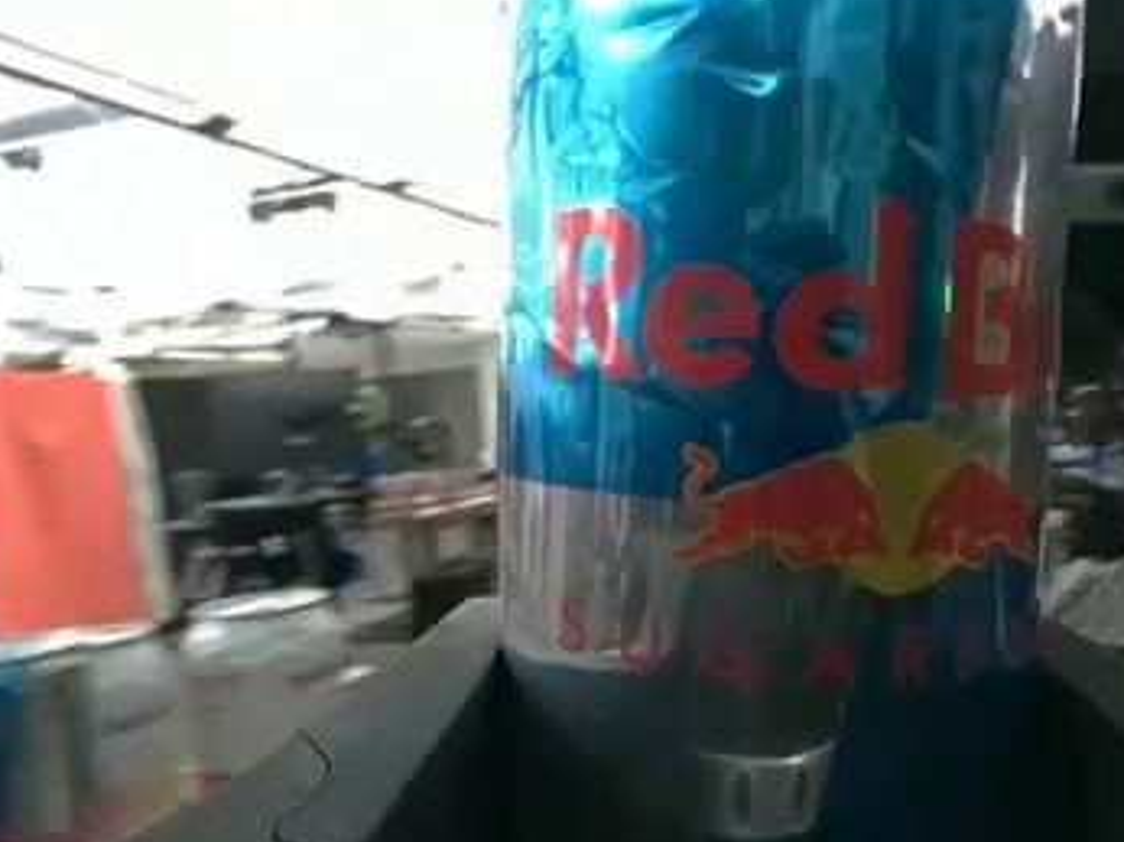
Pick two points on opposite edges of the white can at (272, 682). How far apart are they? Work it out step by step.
Actual size ≈ 6.0 cm
Opposite edges: (192, 696), (346, 670)
Size in the image = √((346 - 192)² + (696 - 670)²) = 156 px
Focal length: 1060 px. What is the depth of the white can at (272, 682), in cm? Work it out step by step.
Depth = focal length × actual size / size in the image = 1060 × 6.0 / 156 = 40.8 cm
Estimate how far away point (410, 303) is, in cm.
519.0
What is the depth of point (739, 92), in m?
0.07
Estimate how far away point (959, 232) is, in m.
0.08
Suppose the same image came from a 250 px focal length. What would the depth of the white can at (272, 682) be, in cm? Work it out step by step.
Depth = focal length × actual size / size in the image = 250 × 6.0 / 156 = 9.6 cm
